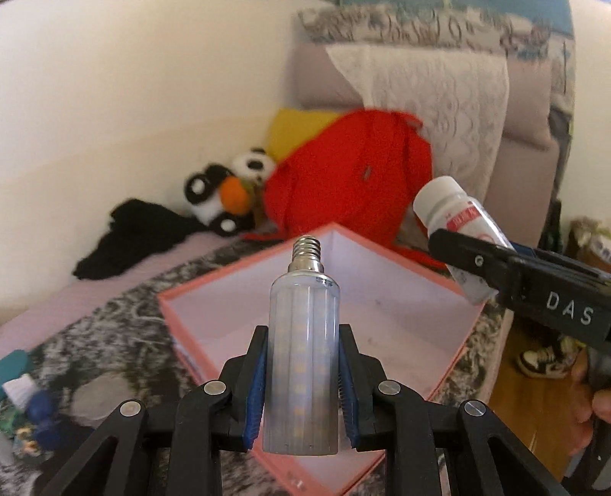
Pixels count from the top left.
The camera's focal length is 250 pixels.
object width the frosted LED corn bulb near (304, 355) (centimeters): 3
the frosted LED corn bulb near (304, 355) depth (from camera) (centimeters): 10
